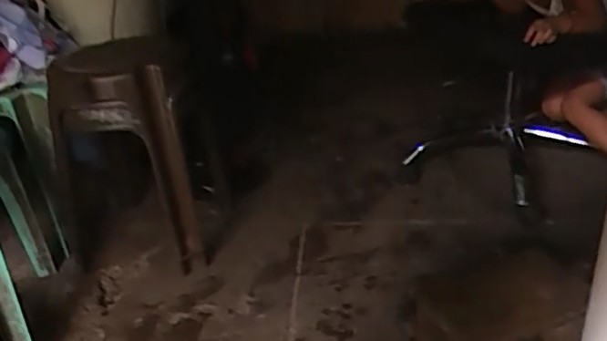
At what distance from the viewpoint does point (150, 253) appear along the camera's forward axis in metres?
1.404

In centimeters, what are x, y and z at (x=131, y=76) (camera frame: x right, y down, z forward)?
(-32.4, -17.8, 112.1)

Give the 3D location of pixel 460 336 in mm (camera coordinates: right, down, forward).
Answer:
(251, 266, 949)

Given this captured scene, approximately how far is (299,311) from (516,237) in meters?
0.524

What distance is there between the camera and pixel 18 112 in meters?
1.293

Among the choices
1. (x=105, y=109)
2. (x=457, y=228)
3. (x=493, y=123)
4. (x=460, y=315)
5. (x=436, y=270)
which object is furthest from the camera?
(x=493, y=123)

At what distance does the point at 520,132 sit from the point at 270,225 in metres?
0.742

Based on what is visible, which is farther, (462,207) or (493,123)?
(493,123)

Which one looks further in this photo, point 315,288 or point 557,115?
point 557,115

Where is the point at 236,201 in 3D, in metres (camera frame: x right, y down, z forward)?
(-0.178, 0.081, 1.577)

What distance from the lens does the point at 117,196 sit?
1687 mm

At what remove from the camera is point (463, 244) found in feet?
4.568

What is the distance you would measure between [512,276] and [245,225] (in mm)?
678

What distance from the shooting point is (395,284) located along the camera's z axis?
1269 mm

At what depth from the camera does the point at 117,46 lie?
117.3 centimetres

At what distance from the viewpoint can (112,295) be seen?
1304 millimetres

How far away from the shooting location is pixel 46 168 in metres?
1.332

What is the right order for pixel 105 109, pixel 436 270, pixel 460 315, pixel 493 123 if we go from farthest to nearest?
pixel 493 123 → pixel 436 270 → pixel 105 109 → pixel 460 315

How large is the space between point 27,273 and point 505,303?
1.022 m

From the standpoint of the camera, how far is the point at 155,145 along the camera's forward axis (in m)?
1.165

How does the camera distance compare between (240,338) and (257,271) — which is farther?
(257,271)

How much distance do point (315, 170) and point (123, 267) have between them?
553 mm

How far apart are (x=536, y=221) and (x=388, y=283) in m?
0.407
